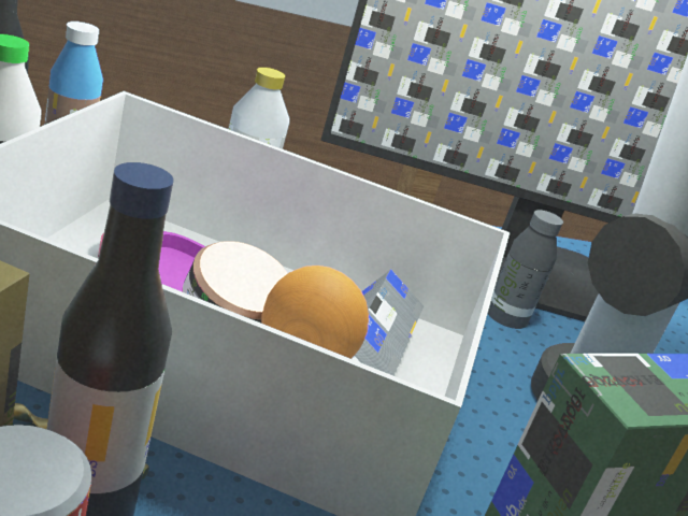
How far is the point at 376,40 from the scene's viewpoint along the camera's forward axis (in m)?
0.903

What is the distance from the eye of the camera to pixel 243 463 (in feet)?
1.943

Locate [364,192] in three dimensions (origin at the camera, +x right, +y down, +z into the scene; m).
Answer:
(0.020, -0.062, 0.811)

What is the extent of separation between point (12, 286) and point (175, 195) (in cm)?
43.2

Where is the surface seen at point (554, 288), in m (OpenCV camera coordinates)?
(0.240, 0.035, 0.975)

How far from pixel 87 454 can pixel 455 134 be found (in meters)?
0.588

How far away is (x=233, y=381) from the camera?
567mm

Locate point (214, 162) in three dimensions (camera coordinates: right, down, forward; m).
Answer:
(-0.128, -0.094, 0.842)

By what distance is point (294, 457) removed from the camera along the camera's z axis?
1.896 ft

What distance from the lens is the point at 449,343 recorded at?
2.696 feet

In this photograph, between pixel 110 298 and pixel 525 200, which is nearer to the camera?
pixel 110 298

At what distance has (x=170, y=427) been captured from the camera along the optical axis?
0.598 m

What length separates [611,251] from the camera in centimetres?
70.4

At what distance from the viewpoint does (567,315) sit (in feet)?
3.087

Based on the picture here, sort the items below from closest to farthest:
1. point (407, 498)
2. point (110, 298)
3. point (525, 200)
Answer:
point (110, 298) → point (407, 498) → point (525, 200)

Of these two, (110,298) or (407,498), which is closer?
(110,298)

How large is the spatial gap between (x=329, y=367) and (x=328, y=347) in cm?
5.7

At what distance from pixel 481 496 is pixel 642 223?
0.820ft

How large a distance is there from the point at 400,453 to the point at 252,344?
0.119 metres

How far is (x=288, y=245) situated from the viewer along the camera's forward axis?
0.856 metres

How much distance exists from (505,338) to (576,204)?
20.1 cm

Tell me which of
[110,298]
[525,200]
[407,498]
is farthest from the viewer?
[525,200]
